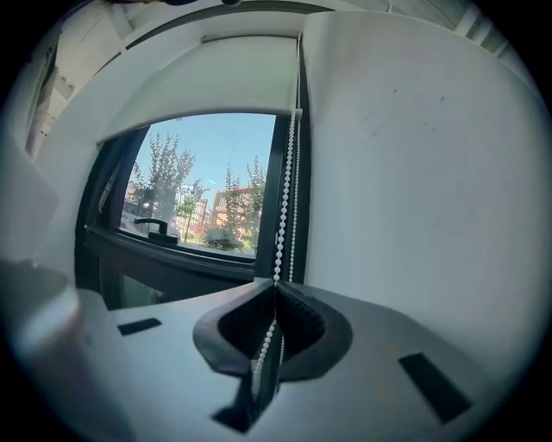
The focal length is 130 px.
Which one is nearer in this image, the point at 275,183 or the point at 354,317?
the point at 354,317

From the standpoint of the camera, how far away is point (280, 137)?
282 mm

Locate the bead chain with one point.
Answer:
(284,205)

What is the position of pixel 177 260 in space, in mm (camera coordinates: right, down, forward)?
(-199, 82, 218)

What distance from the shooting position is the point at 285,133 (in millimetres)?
284

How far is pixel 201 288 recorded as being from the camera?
0.22 metres

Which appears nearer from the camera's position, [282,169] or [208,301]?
[208,301]

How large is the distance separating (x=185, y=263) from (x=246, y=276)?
0.12m

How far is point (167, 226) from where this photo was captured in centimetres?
33.7

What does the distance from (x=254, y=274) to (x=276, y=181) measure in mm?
183

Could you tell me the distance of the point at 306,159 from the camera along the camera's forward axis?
8.98 inches

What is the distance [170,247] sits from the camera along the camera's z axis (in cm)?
30.0

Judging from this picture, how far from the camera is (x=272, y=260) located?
23.0 cm

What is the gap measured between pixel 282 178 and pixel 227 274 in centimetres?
21.4

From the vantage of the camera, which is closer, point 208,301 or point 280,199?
point 208,301

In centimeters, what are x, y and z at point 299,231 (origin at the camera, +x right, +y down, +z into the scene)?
(3.7, 2.0, 20.4)

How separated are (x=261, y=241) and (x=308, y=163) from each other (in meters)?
0.17

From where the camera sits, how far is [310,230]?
201mm
